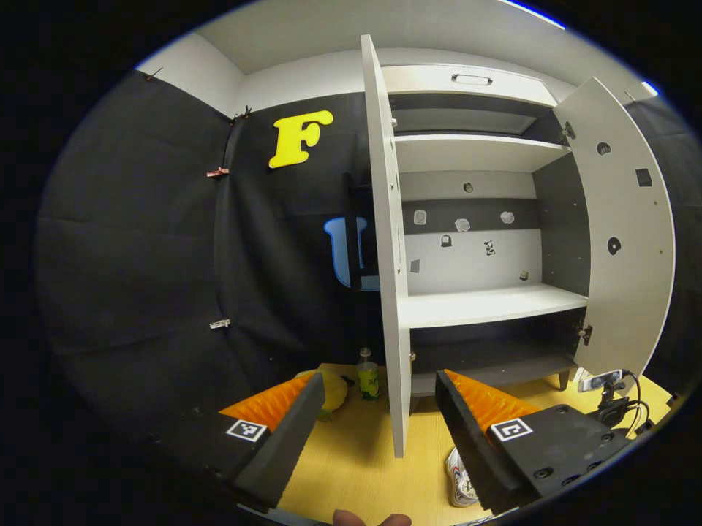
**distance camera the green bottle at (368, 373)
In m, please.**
~0.602 meters

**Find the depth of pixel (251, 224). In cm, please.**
~88.8 centimeters

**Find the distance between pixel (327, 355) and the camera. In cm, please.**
~89.0 centimeters

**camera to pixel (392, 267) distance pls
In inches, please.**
~8.2 inches

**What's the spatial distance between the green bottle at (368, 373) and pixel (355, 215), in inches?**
~24.0 inches

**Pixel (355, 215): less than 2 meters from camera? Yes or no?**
yes

